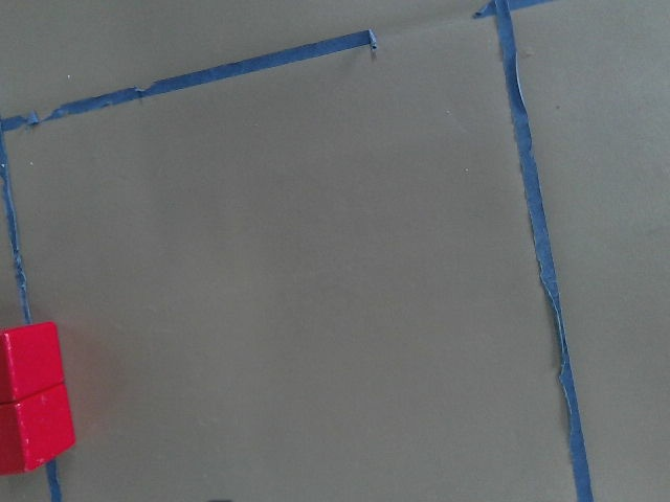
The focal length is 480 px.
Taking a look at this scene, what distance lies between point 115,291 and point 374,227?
20.7 cm

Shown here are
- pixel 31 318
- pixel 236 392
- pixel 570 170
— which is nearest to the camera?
pixel 570 170

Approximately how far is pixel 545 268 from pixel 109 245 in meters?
0.324

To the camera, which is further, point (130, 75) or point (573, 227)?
point (130, 75)

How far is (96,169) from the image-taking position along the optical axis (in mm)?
378

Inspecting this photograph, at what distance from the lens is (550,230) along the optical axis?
33.0 cm

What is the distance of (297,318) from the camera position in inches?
14.03

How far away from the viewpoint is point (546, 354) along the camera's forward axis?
13.04 inches

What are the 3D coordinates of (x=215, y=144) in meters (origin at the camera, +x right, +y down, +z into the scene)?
(-0.091, -0.079, 0.364)

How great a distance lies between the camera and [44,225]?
385mm

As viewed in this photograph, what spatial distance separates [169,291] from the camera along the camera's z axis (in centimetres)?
37.1

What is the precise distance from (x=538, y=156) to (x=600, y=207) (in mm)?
53

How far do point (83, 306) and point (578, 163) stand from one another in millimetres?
381

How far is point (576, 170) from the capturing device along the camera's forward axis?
0.327 metres

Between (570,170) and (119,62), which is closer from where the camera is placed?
(570,170)

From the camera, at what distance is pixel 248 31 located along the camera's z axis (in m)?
0.359

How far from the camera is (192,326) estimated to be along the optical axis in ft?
1.208

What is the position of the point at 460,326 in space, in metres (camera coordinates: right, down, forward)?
(0.087, 0.054, 0.339)

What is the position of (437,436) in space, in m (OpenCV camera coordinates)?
(0.071, 0.133, 0.342)

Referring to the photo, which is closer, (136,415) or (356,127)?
(356,127)

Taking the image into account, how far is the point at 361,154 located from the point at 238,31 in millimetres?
132

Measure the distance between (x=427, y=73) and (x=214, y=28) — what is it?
16.3 cm

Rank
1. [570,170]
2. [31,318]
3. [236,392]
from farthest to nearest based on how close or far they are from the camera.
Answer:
[31,318] → [236,392] → [570,170]
